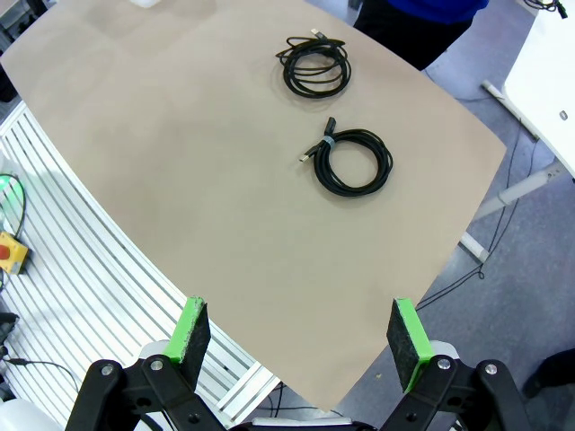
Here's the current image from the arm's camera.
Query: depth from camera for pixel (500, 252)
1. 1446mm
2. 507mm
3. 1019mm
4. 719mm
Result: 1
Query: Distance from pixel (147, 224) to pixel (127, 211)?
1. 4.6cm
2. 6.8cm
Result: 1
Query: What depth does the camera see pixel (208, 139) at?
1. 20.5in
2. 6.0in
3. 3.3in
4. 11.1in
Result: 1
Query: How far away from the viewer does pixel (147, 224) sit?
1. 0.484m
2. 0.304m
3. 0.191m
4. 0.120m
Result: 1
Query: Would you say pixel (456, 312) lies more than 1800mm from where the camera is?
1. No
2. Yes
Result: 1
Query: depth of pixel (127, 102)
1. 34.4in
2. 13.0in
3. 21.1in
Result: 3
